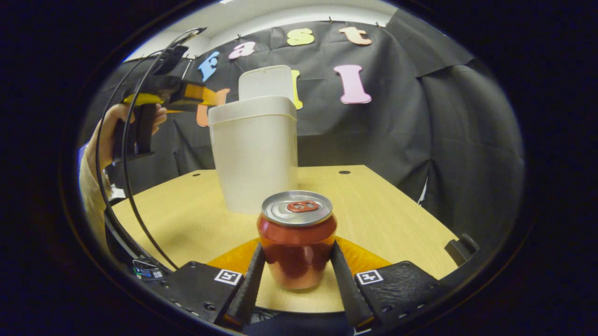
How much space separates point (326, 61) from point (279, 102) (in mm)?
718

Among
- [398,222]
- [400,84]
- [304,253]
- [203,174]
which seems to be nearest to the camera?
[304,253]

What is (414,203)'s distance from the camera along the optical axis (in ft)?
1.019

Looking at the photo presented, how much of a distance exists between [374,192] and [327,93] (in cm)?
61.3

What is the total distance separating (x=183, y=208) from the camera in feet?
1.164

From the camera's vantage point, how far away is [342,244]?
0.115 m

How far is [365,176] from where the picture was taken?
590 millimetres

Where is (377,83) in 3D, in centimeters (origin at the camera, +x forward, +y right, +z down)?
(59.4, 42.6, -56.4)

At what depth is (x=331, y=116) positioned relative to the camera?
711 mm

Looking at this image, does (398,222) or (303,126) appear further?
(303,126)

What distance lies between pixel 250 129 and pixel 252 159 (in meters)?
0.069

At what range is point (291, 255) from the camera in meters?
0.091

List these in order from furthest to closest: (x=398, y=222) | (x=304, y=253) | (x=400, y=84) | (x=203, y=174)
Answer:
(x=203, y=174) → (x=400, y=84) → (x=398, y=222) → (x=304, y=253)

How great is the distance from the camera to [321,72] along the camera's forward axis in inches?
25.89

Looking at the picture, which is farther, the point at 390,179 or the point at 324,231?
the point at 390,179

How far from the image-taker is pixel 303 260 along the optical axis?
0.304 feet

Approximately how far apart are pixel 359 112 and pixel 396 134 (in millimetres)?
247

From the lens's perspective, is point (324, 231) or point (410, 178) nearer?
point (324, 231)

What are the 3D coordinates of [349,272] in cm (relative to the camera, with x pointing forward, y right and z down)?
(7.2, 3.2, 7.2)

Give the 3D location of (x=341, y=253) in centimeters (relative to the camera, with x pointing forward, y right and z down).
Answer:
(10.0, 3.3, 7.3)

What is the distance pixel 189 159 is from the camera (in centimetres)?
93.7

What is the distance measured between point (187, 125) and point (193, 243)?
43.28 inches

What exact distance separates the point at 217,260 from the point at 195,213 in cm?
35.2
